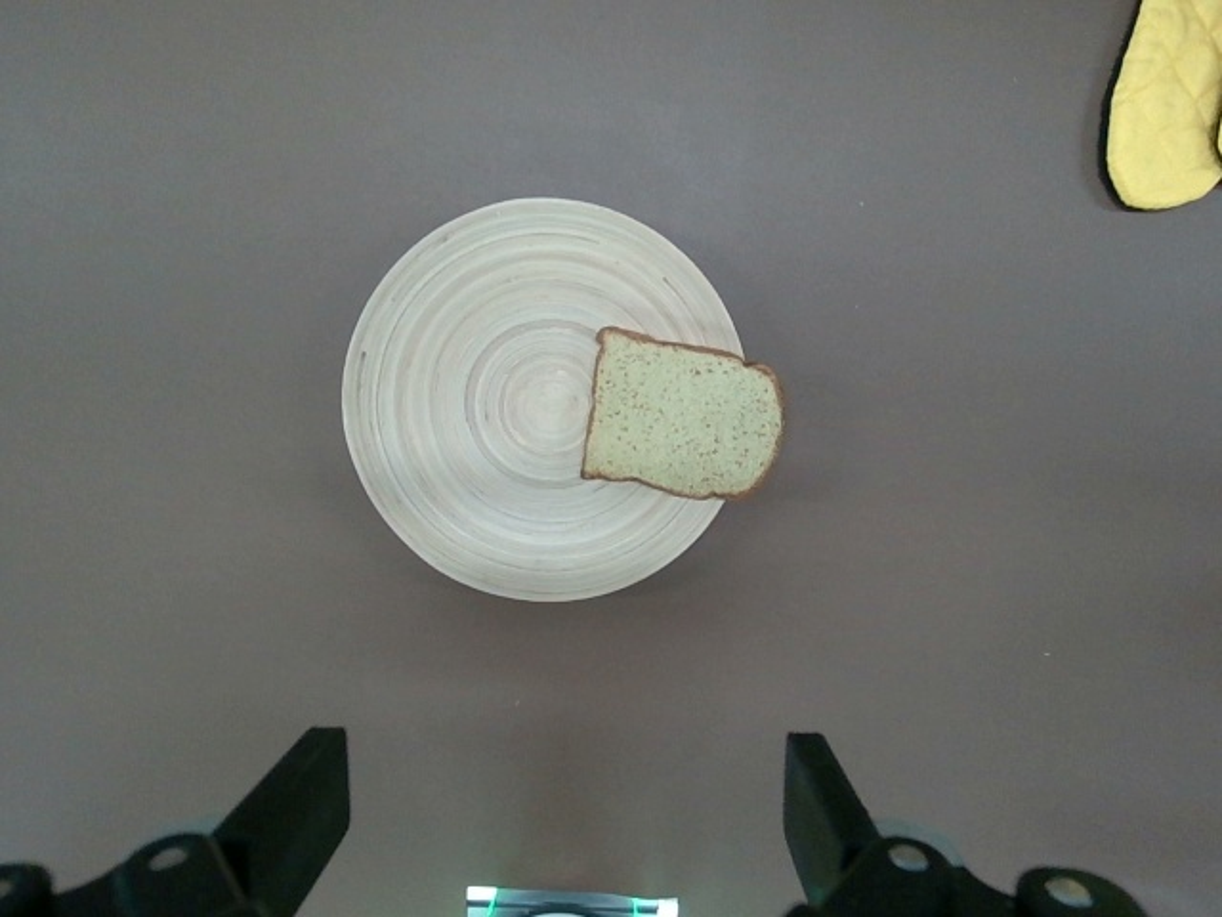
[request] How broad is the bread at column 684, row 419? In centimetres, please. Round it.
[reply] 14 cm or so.
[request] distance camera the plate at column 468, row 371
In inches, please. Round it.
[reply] About 22 in.
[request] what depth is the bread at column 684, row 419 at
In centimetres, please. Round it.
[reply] That's 54 cm.
